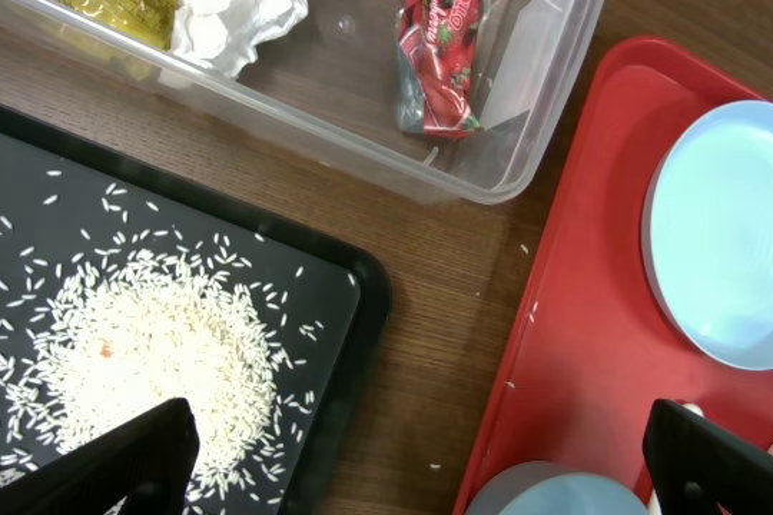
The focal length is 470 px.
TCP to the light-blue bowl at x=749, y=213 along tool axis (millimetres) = 247
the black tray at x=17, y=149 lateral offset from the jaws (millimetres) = left 194
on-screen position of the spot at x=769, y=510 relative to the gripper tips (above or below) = below
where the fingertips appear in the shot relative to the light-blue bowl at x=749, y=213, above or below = below
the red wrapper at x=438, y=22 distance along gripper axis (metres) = 0.208
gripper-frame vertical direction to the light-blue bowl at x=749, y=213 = down
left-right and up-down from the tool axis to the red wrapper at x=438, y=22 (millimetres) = right 8 / up 77
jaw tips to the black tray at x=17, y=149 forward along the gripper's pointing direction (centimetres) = 14.9
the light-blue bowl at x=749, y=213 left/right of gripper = right
